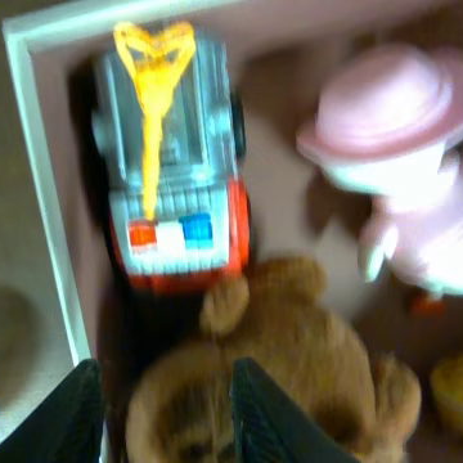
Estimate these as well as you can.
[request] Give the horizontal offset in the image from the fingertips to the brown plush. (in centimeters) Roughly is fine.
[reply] 4cm to the right or so.
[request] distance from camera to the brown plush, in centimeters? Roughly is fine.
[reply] Depth: 15cm.
